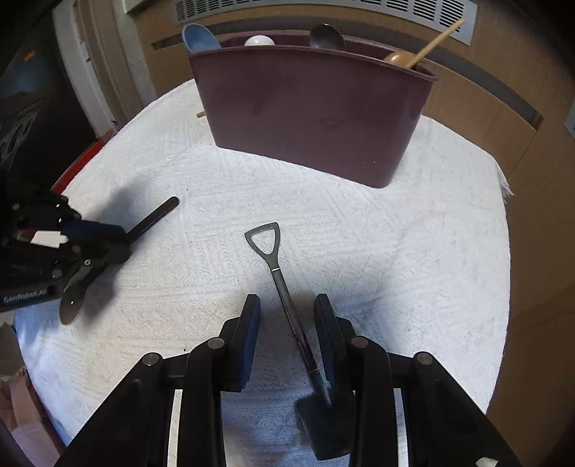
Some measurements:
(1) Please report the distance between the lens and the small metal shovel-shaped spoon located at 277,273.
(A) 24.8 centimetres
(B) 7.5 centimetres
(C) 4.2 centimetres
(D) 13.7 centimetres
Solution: (D) 13.7 centimetres
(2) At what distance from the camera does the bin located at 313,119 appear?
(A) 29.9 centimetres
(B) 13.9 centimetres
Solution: (B) 13.9 centimetres
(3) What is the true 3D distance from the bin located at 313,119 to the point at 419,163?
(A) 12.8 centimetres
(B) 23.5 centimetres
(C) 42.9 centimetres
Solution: (A) 12.8 centimetres
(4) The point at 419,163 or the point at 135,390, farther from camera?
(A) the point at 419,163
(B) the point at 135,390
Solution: (A) the point at 419,163
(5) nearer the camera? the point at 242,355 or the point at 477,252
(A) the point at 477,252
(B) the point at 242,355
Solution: (B) the point at 242,355
